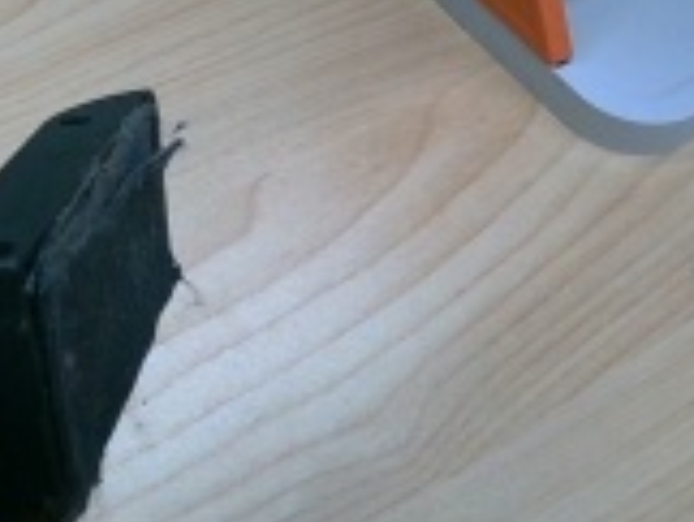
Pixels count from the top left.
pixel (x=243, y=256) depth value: 21.6 cm
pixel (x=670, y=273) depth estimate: 21.8 cm
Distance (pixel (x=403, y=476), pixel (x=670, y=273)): 8.1 cm
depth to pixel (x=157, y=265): 10.8 cm
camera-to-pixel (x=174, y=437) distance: 19.2 cm
